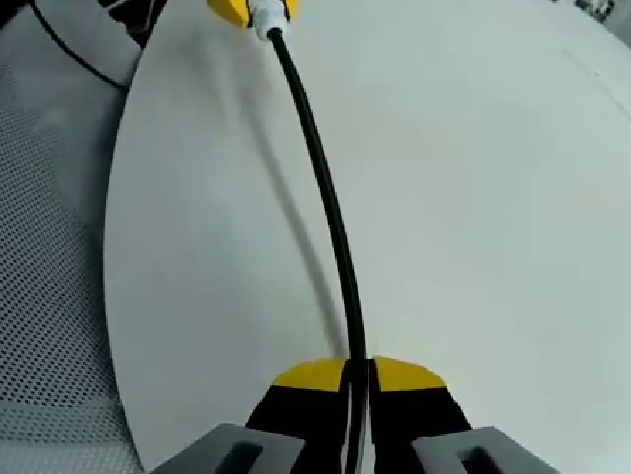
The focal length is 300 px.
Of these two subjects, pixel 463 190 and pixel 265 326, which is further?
pixel 463 190

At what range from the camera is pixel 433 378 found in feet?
0.267

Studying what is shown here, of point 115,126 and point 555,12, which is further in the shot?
point 555,12

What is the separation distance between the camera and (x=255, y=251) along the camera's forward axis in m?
0.154

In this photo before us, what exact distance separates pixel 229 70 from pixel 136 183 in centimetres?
13.1

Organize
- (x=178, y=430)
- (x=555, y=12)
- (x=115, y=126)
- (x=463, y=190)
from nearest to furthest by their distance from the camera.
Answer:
1. (x=178, y=430)
2. (x=463, y=190)
3. (x=115, y=126)
4. (x=555, y=12)

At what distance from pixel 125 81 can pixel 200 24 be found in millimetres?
120

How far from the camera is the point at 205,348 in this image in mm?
132

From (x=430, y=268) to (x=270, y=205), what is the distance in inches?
3.63

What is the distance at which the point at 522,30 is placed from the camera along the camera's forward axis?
0.955ft

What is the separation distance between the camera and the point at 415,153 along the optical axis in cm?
17.9

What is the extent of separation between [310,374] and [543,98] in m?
0.315

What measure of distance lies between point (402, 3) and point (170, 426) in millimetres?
487

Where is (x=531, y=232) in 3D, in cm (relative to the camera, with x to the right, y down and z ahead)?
(13.2, 0.0, 15.0)

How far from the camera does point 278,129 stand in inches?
7.56

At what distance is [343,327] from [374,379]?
1.86 inches

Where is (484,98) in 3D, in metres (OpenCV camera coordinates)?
(0.142, -0.117, 0.206)

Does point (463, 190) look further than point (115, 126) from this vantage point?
No

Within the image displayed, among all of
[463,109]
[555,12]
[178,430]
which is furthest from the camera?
[555,12]

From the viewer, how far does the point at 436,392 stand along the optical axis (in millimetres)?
74

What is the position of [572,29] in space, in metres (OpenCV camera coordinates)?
(0.547, -0.443, 0.343)

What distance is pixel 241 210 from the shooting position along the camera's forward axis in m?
0.165

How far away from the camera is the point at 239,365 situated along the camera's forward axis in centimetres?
12.9
